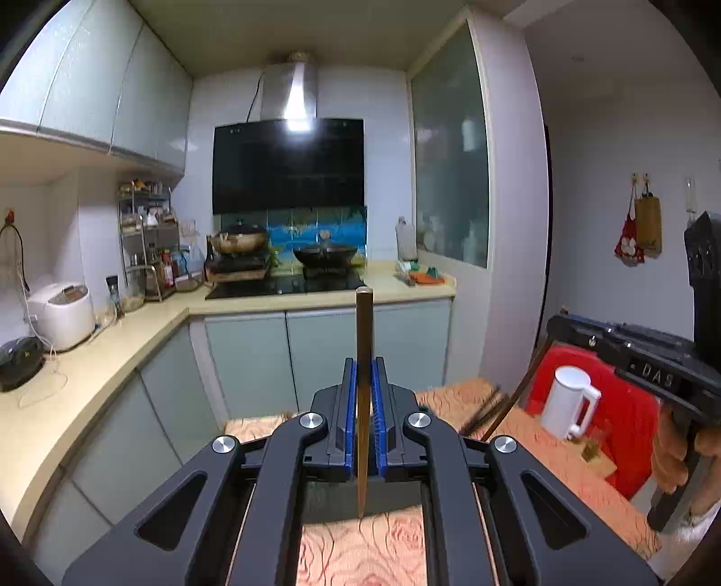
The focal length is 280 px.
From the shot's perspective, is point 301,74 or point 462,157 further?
point 301,74

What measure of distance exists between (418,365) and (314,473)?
1309 mm

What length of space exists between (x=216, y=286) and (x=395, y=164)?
1.258m

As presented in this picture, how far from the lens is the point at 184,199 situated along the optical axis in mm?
1354

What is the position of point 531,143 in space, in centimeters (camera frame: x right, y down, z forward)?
(68.4, -62.4, 82.4)

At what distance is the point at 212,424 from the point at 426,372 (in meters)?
1.111

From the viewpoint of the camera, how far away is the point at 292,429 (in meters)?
0.075

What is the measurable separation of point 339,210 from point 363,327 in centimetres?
156.5

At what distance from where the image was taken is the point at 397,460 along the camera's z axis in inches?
2.63

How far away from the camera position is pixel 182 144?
3.942 feet

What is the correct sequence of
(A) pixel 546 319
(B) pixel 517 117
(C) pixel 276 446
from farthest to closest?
(A) pixel 546 319
(B) pixel 517 117
(C) pixel 276 446

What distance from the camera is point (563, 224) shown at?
1781mm

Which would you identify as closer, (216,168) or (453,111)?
(453,111)

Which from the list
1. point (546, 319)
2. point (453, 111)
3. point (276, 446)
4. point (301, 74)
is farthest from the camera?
point (546, 319)

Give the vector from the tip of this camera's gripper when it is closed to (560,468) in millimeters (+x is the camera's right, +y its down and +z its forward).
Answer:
(383, 287, 220)

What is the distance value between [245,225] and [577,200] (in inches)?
91.75

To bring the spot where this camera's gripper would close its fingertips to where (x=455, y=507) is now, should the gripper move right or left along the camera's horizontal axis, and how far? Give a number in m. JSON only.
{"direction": "right", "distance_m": 0.022}

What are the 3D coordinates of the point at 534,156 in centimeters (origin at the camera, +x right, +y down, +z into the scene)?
(69.8, -57.3, 84.3)

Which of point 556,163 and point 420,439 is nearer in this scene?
point 420,439

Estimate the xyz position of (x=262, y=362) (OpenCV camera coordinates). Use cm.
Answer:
(-43.1, 27.9, 115.1)

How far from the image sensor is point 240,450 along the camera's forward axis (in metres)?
0.067

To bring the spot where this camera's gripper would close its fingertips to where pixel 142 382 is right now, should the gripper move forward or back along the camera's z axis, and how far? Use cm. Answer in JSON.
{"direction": "forward", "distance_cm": 48.9}

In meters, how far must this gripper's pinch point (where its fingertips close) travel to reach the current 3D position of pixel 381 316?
1.071

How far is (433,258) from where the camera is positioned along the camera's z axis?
1.451 metres

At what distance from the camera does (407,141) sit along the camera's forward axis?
153.2 cm

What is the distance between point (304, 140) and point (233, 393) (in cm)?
135.1

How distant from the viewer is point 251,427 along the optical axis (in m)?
0.527
